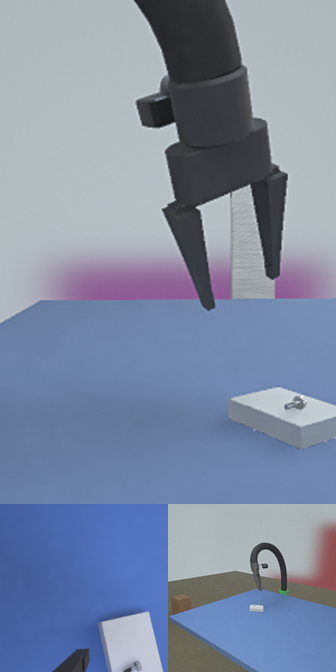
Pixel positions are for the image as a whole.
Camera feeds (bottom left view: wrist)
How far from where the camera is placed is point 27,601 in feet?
0.878

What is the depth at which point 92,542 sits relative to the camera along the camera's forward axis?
0.972 ft

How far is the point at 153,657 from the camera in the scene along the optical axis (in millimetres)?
253

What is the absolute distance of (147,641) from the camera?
256 millimetres

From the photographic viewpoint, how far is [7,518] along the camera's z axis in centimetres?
28.6

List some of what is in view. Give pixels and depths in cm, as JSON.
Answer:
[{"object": "bolt", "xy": [133, 668], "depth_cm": 23.9}, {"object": "box", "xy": [129, 649], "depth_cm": 25.1}]

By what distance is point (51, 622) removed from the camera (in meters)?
0.266

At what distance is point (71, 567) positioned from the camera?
28.4cm
